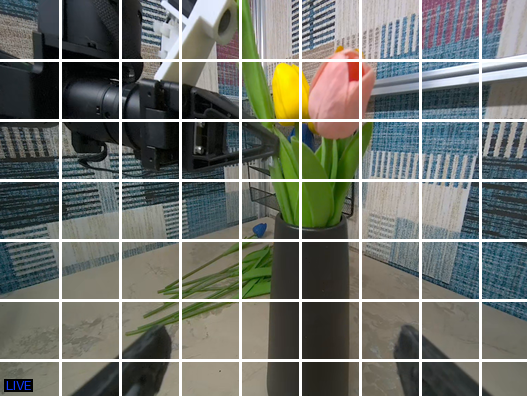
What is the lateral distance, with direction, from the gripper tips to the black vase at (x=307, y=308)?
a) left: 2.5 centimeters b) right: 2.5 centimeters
b) right: 2.5 centimeters
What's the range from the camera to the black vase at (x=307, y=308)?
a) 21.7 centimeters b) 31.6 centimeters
a) 21.7 centimeters
